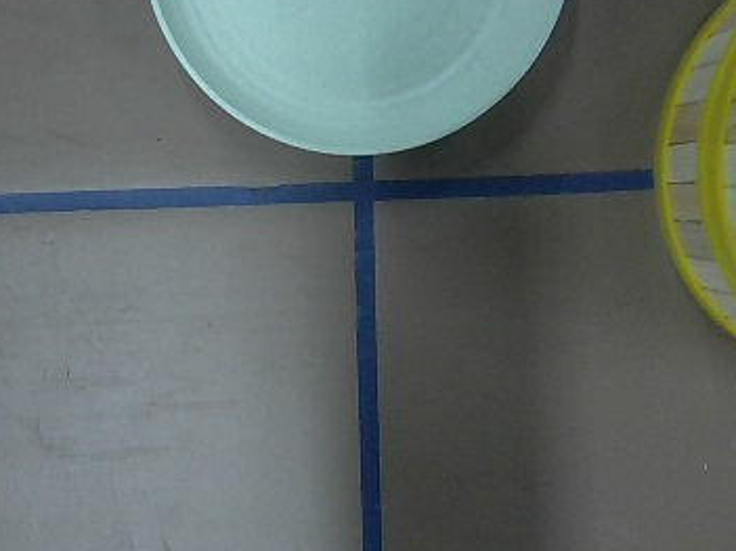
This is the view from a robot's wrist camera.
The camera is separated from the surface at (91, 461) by 0.485 metres.
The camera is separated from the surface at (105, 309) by 0.477 metres.
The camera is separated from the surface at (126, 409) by 0.484 metres.
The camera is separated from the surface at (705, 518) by 0.512 metres.
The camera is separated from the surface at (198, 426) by 0.487 metres.
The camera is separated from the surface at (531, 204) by 0.488 metres.
